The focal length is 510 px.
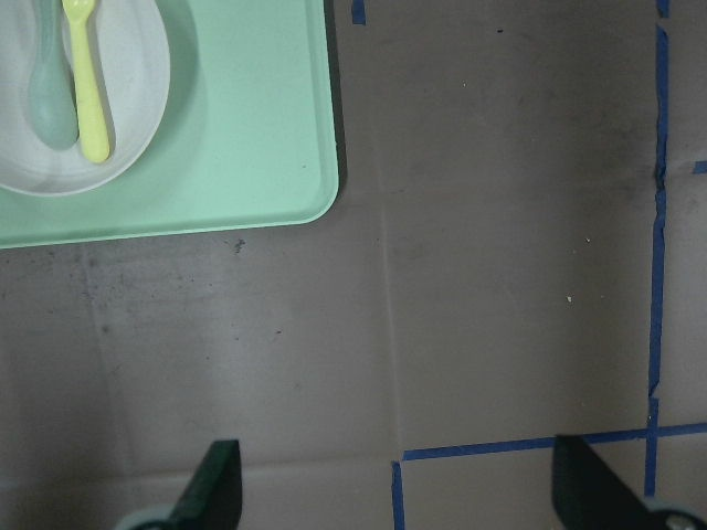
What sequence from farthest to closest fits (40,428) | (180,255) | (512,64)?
(40,428)
(180,255)
(512,64)

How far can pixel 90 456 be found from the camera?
468 mm

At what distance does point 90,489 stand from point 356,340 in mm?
287

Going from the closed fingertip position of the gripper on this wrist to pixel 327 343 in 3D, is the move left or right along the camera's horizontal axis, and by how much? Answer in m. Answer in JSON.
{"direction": "left", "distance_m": 0.036}

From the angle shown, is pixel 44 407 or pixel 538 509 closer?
pixel 44 407

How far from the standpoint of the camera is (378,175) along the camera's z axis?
42.1cm

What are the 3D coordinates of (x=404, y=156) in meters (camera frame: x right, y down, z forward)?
(0.041, -0.090, 0.418)

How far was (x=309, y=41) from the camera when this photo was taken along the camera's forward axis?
397mm

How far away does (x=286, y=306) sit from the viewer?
0.443 metres

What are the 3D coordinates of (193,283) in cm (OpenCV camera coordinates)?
(-13.7, 1.4, 43.6)

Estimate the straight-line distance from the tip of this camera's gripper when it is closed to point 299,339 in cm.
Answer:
29.5

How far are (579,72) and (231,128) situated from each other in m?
0.281

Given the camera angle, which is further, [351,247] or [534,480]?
[534,480]

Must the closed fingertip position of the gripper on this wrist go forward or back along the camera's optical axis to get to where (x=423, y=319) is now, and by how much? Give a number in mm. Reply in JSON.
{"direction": "forward", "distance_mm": 287}

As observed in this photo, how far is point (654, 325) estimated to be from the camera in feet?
1.489

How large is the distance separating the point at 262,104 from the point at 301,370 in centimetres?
22.8

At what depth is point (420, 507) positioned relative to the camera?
0.488 m

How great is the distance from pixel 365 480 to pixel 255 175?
29.7 centimetres

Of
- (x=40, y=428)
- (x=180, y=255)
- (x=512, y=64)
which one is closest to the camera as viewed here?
(x=512, y=64)

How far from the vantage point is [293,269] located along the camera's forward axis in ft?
1.430

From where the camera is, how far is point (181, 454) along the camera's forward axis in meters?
0.470

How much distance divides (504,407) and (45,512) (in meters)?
0.440

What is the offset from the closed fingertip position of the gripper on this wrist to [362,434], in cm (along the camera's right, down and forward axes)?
(-0.5, 9.6, 31.0)

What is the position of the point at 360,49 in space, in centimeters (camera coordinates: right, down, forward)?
(0.4, -17.0, 40.0)

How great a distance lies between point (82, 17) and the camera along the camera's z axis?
1.255 feet

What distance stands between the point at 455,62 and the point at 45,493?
0.528 metres
